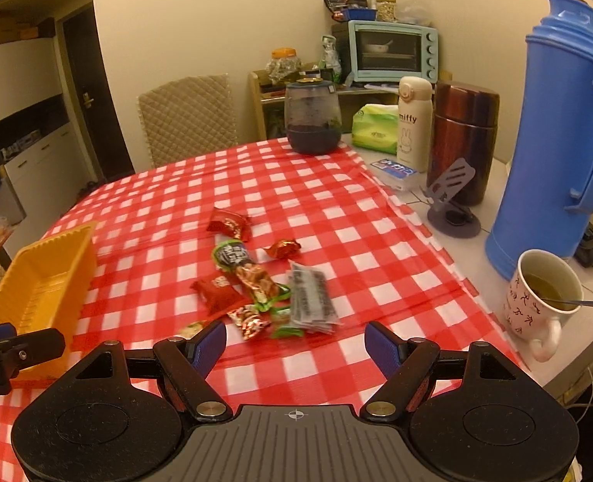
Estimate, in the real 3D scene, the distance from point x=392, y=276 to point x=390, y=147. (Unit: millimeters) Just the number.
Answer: 383
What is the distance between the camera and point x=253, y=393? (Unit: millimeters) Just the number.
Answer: 225
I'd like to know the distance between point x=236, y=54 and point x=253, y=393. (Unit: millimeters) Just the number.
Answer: 1451
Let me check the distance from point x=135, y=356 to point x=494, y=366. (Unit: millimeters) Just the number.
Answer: 115
